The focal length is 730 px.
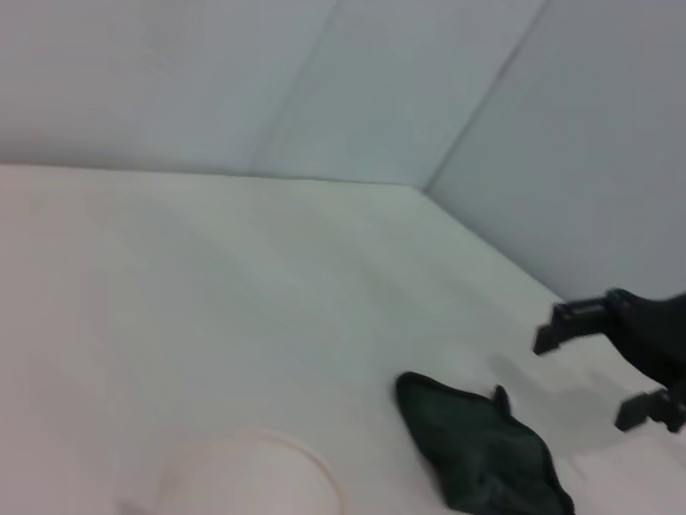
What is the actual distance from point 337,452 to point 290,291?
15.9 centimetres

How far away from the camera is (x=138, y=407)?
13.83 inches

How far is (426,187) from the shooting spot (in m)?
1.029

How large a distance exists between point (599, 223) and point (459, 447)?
0.537 m

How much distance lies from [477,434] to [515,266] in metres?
0.508

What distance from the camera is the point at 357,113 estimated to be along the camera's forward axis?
2.468 feet

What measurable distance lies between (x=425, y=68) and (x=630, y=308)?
0.397 meters

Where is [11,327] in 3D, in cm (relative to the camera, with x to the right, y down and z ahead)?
(-15.9, 3.4, 35.1)

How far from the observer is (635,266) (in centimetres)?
88.0

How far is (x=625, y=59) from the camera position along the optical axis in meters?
0.860

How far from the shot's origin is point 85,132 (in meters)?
0.512

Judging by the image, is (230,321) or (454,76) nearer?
(230,321)

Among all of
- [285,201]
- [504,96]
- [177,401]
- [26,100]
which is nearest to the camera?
[177,401]

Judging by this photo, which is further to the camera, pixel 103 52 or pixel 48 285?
pixel 103 52

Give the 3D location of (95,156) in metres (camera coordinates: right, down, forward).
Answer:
(-0.182, -0.074, 0.534)

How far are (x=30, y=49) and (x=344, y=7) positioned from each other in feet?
0.901

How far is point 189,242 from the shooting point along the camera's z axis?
0.518 meters

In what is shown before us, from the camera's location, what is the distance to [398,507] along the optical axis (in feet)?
1.299

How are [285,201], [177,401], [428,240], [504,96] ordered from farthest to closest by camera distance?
[504,96]
[428,240]
[285,201]
[177,401]

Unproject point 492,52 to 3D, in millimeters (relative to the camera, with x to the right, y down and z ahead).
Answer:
(180, -248, 887)

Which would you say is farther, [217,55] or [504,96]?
[504,96]

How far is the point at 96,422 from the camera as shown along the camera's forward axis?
12.96 inches

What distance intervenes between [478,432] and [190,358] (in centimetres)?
18.9
